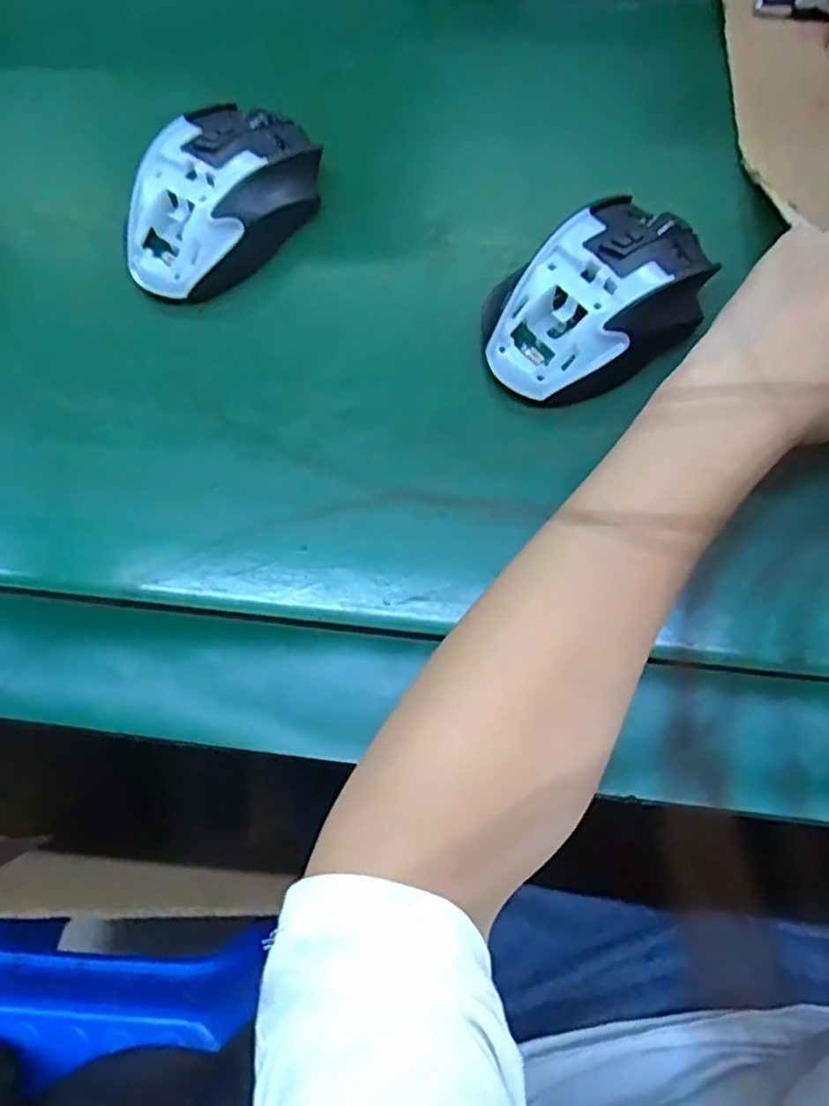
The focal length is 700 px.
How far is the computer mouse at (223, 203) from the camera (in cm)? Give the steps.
Endpoints: (213, 105), (213, 298)
Physical span ≈ 9.6 cm
Span in pixels = 298 − 105 = 193 px
Distance = focal length × physical span ÷ span in pixels = 700 × 9.6 ÷ 193 = 34.8 cm
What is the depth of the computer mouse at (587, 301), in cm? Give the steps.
Endpoints: (492, 378), (693, 231)
Physical span ≈ 11.4 cm
Span in pixels = √((693 − 492)² + (378 − 231)²) = 249 px
Distance = focal length × physical span ÷ span in pixels = 700 × 11.4 ÷ 249 = 32.0 cm
